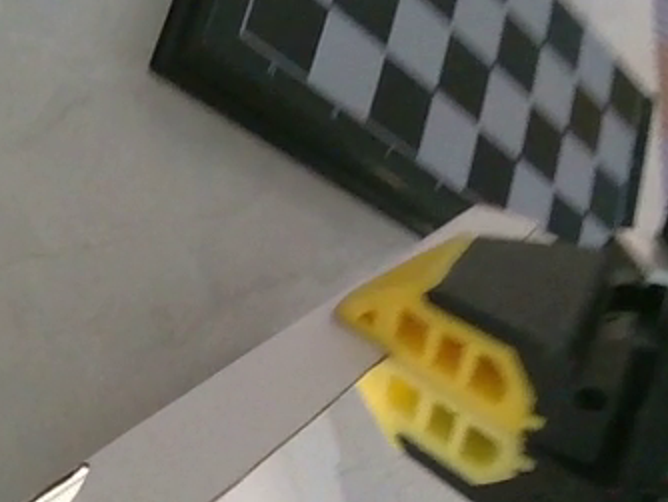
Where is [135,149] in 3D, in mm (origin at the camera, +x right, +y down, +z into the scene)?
(-88, -45, 348)

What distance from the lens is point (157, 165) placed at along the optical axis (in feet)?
1.163

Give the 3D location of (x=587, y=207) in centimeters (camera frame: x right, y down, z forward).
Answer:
(16.5, -2.8, 52.2)

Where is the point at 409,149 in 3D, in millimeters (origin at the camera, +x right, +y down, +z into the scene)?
(38, -52, 408)

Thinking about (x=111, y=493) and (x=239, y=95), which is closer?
(x=111, y=493)

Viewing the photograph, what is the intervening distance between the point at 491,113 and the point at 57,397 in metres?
0.284

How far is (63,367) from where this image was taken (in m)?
0.318

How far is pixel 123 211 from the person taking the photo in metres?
0.342

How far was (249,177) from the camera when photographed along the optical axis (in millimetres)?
389

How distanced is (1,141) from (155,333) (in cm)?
10.4

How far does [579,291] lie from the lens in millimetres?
185

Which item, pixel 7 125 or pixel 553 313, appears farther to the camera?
pixel 7 125

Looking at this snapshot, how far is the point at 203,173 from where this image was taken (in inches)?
14.62

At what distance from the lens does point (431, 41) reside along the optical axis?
42.5 cm

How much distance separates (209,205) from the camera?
1.220 ft

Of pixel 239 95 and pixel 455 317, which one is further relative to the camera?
pixel 239 95

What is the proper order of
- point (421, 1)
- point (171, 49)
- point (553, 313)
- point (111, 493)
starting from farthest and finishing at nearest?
point (421, 1) > point (171, 49) > point (553, 313) > point (111, 493)

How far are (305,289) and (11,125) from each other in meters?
0.166

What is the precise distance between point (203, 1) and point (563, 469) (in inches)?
9.95

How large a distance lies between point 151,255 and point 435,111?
172 millimetres

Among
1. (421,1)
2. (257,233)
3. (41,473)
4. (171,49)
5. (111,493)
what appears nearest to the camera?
(111,493)

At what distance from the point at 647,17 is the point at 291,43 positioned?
0.439 m

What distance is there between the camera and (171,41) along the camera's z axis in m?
0.354
